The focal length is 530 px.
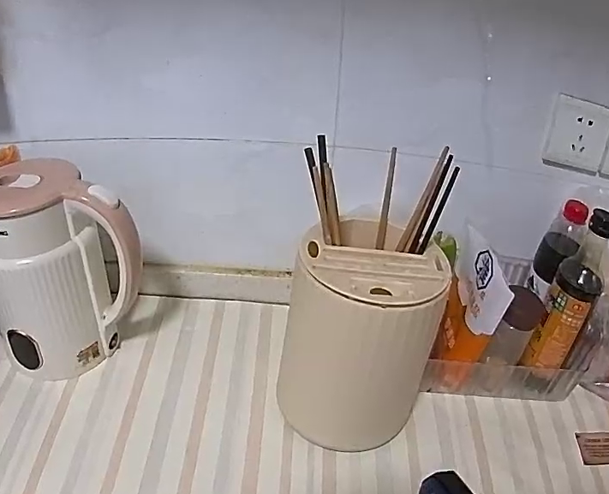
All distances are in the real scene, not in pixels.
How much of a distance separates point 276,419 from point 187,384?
117 mm

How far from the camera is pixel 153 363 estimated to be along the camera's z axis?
633 mm

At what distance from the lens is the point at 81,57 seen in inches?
21.54

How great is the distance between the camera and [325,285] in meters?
0.459

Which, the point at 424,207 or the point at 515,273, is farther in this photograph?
the point at 515,273

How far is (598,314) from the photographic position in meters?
0.618

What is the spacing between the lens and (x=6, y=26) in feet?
1.688

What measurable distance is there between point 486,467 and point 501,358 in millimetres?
134

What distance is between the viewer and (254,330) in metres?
0.705

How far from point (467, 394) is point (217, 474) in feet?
1.102

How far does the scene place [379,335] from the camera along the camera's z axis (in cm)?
45.9

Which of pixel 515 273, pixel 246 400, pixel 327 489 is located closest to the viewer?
pixel 327 489

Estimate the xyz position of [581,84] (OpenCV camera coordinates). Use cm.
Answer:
(34.8, -20.8, 57.4)

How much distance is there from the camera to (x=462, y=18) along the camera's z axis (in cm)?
53.7

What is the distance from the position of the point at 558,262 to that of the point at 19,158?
70.6cm

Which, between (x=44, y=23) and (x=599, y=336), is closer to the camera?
(x=44, y=23)

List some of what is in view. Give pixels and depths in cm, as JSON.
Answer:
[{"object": "cream utensil holder", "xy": [353, 357], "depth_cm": 47.6}, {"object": "chopsticks", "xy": [386, 204], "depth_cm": 54.9}, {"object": "striped mat", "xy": [160, 425], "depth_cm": 55.6}, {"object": "pink-and-white kettle", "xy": [57, 280], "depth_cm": 52.4}]

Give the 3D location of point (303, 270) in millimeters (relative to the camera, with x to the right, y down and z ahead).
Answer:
(-1, 21, 479)
